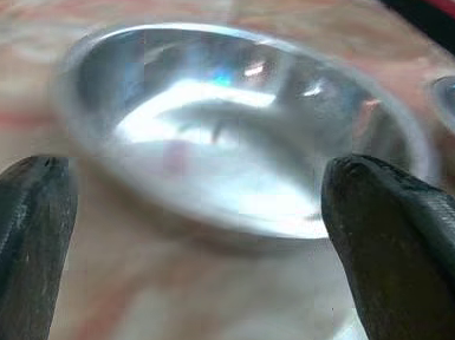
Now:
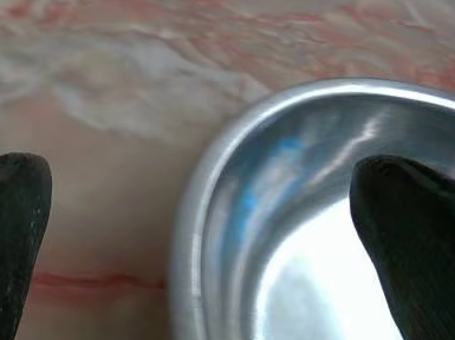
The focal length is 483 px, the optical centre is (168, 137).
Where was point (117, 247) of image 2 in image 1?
[42, 105]
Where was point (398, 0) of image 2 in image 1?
[273, 20]
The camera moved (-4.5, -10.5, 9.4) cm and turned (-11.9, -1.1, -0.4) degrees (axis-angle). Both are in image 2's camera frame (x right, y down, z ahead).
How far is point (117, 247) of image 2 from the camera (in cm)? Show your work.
In image 1: (42, 105)
Lens distortion: small
With the camera's turn undone = (42, 105) rotated by (11.9, 1.1, 0.4) degrees = (48, 1)
Shift in y = 1 - 247 = -246 px
Pixels from centre = 1 - 137 = -136 px
Depth = (focal length * move down - pixels from centre * move ahead) / shift = (483 * (-10.5) - (-136) * 9.4) / (-246) = (-5071.5 - (-1278.4)) / (-246) = -3793.1 / (-246) = 15.4 cm
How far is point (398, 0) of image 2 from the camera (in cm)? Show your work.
In image 1: (273, 20)
Lens distortion: small
With the camera's turn undone = (273, 20) rotated by (11.9, 1.1, 0.4) degrees = (293, -94)
Shift in x = 293 - 398 = -105 px
Pixels from centre = 293 - 168 = 125 px
Depth = (focal length * move right - pixels from centre * move ahead) / shift = (483 * (-4.5) - 125 * 9.4) / (-105) = (-2173.5 - 1175) / (-105) = -3348.5 / (-105) = 31.9 cm
